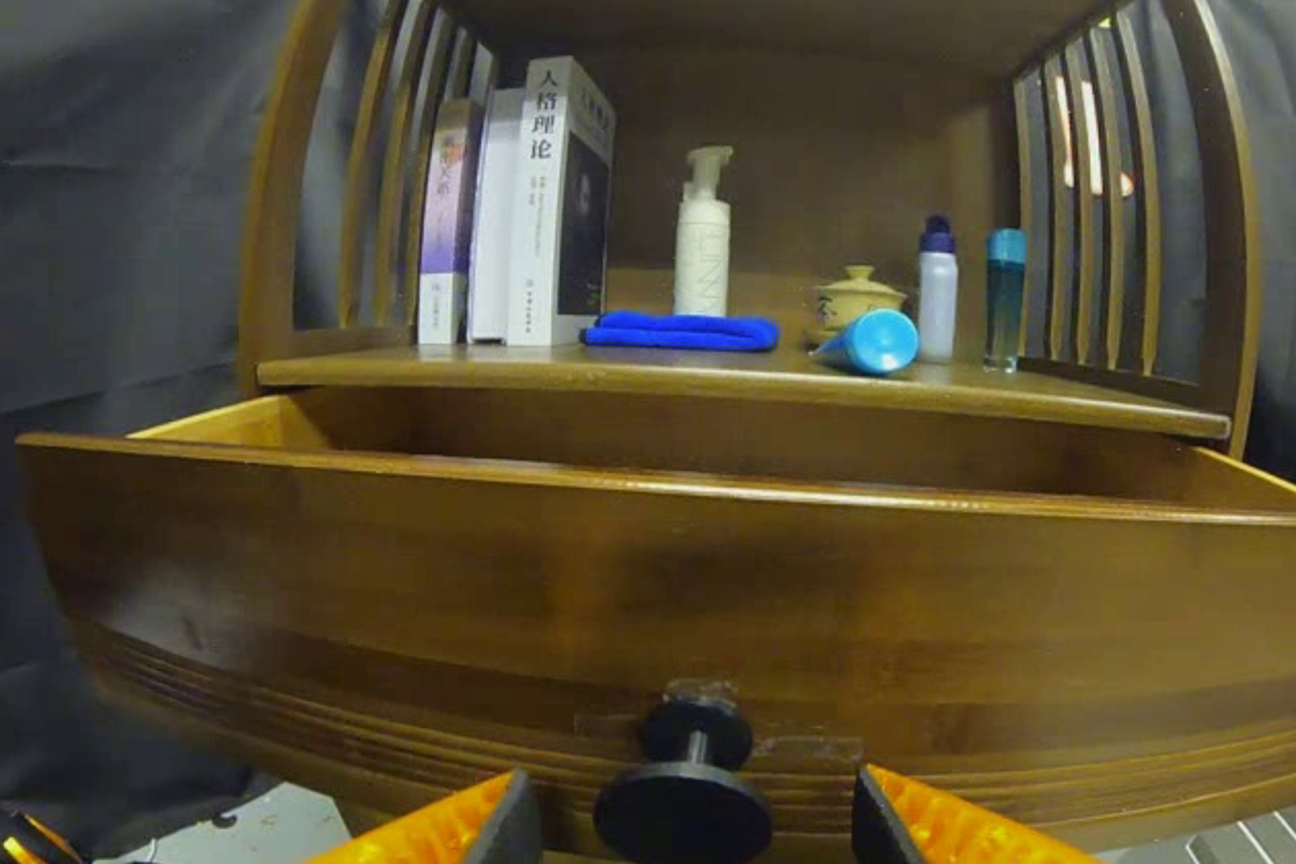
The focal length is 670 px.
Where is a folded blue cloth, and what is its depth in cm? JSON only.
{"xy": [679, 332], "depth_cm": 46.9}
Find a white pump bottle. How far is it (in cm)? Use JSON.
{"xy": [702, 231], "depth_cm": 49.3}
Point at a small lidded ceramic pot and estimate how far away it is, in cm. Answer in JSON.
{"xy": [854, 297], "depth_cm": 48.4}
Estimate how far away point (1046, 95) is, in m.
0.435
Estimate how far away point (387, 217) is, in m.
0.411
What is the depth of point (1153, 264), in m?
0.334
